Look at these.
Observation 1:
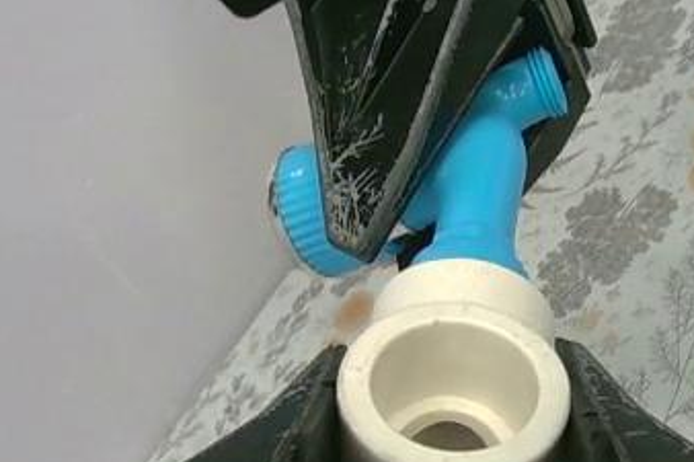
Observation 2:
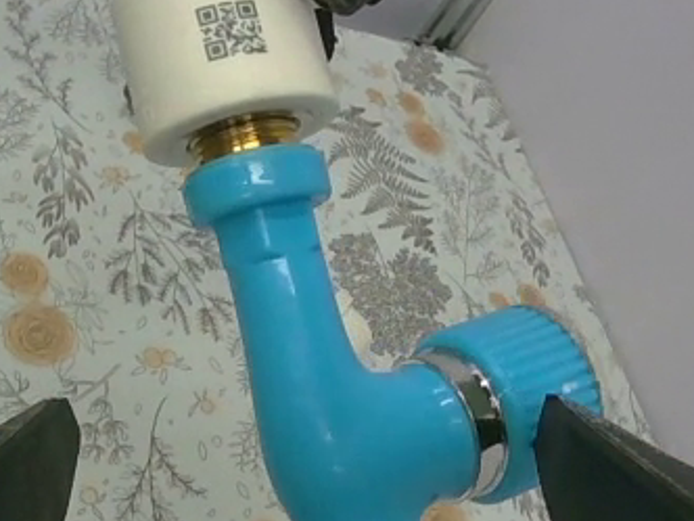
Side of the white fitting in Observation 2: left.
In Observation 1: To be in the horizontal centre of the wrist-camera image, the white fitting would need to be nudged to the left.
